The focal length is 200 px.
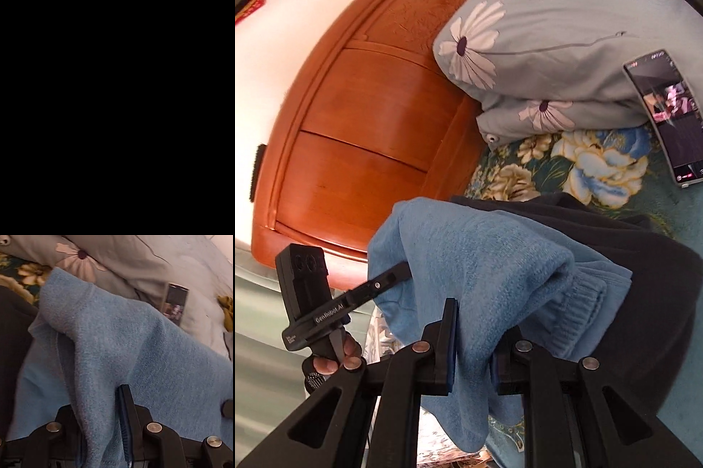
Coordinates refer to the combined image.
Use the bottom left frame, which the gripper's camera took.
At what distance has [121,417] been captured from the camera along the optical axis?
0.314 ft

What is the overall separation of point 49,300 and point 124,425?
3.17 inches

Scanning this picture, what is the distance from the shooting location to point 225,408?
0.16 metres

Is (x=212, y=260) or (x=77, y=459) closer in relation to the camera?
(x=77, y=459)

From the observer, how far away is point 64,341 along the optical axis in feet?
0.37

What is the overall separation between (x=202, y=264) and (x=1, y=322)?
941mm

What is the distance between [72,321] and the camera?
0.350ft

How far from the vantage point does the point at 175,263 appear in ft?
2.15

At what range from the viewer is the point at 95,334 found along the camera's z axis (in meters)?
0.11

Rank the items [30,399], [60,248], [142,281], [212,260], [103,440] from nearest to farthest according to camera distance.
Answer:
[103,440] < [30,399] < [60,248] < [142,281] < [212,260]

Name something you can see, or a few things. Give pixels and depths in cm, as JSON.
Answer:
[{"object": "lit phone", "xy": [176, 303], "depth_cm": 42.4}, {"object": "light blue fleece garment", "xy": [130, 342], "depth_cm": 13.0}]

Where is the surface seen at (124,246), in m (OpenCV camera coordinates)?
(0.019, -0.213, 0.362)

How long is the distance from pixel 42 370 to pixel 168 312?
13.70 inches

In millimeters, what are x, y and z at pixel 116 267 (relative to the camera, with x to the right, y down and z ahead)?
(2, -178, 395)

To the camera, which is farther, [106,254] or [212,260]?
[212,260]

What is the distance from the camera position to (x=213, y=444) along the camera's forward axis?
6.8cm

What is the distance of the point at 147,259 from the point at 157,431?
0.38 metres

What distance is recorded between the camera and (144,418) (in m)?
0.09
